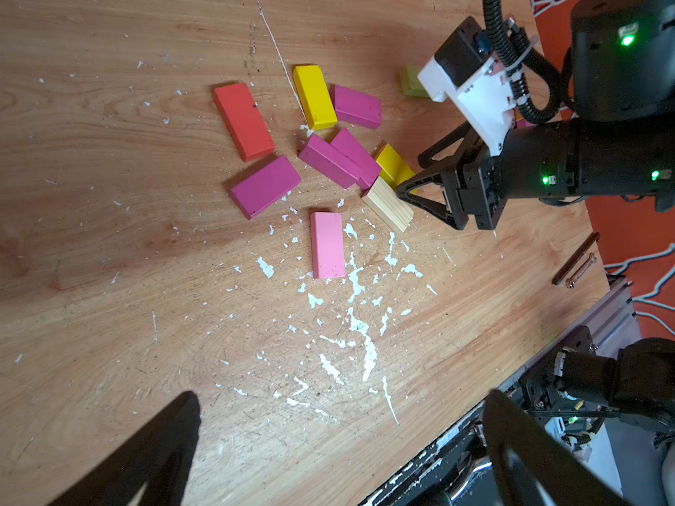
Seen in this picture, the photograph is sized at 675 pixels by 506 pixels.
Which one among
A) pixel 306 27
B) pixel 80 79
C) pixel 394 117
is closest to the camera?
pixel 80 79

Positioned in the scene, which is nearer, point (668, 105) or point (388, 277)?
point (668, 105)

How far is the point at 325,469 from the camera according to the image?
26.3 centimetres

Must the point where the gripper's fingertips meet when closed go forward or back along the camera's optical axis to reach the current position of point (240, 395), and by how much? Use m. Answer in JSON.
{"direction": "forward", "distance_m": 0.142}

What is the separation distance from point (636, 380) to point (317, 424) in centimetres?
38.3

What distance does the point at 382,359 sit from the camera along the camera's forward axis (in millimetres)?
301

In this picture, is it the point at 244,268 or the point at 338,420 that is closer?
the point at 244,268

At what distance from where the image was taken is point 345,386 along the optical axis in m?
0.280

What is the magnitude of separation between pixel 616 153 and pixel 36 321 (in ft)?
1.331

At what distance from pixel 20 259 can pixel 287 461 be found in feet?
0.790

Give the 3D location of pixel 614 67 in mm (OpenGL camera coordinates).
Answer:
(160, 100, -158)

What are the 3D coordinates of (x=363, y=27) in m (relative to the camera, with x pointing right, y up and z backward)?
(0.031, 0.259, -0.339)

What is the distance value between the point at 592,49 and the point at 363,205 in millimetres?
203

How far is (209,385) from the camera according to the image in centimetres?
22.9

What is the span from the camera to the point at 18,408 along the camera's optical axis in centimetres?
18.2

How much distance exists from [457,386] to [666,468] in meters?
0.595

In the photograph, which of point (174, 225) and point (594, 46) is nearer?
point (594, 46)

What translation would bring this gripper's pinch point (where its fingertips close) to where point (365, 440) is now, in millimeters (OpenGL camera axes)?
(26, -125, -187)

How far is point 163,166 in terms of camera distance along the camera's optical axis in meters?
0.230

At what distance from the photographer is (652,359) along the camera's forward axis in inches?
13.23

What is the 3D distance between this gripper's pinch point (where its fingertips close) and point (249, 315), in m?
0.170

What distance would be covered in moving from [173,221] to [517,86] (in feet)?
0.939

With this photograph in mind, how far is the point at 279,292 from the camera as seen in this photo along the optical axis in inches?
10.28

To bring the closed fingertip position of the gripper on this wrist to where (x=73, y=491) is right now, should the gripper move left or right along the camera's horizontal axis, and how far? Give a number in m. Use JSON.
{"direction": "left", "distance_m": 0.056}

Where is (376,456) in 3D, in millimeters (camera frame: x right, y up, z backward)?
(39, -190, -287)

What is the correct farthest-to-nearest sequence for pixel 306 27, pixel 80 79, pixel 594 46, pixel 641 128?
pixel 306 27
pixel 80 79
pixel 641 128
pixel 594 46

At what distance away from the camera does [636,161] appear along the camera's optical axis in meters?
0.186
